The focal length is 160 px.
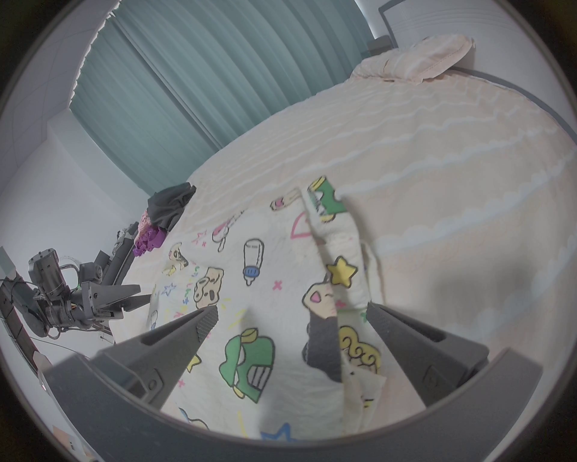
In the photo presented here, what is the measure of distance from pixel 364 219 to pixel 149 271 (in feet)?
1.914

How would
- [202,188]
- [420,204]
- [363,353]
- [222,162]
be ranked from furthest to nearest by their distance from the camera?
1. [222,162]
2. [202,188]
3. [420,204]
4. [363,353]

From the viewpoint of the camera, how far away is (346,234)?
0.095m

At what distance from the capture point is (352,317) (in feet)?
0.285

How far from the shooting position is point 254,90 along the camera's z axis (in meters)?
1.023

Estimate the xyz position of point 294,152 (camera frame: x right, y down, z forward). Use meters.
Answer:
(0.013, -0.165, 0.303)

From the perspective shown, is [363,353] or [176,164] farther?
[176,164]

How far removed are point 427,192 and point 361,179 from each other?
0.073 m

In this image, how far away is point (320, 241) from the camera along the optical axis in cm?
9.5

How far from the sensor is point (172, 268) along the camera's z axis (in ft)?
0.656

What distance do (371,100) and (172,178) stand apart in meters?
2.294

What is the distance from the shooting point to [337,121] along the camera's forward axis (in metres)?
0.304

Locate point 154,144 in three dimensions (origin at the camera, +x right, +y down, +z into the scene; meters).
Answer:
(-1.555, -1.021, 1.310)

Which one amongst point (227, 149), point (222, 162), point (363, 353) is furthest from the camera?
point (227, 149)

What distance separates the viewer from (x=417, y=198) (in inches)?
4.47

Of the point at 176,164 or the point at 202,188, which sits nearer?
the point at 202,188

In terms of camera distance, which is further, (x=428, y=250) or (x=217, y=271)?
(x=217, y=271)

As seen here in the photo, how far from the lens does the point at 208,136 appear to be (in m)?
1.317

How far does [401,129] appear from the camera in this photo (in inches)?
7.05

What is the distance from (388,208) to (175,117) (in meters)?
1.945

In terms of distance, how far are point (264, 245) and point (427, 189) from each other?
0.506ft

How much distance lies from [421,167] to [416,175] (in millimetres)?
16

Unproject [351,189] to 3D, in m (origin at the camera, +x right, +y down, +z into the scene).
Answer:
(0.070, -0.047, 0.162)
